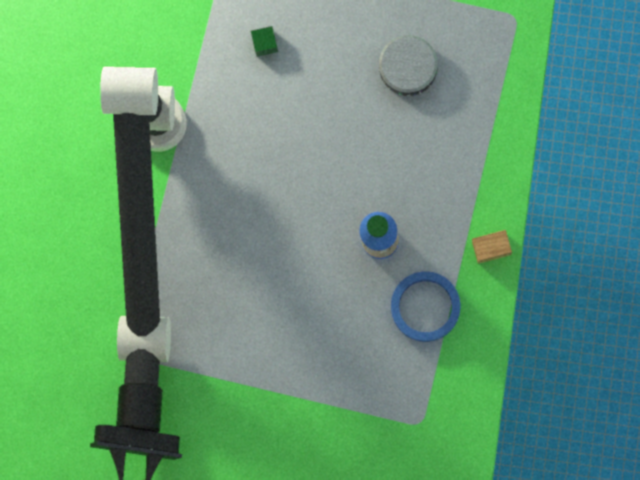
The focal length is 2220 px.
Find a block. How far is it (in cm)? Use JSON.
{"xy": [491, 246], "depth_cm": 317.8}
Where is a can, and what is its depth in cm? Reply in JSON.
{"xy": [408, 65], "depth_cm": 321.7}
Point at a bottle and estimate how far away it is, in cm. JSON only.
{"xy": [379, 235], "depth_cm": 306.5}
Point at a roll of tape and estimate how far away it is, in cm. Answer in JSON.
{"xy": [425, 278], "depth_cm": 318.5}
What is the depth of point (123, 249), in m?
3.067
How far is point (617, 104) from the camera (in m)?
3.923
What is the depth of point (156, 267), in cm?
309.2
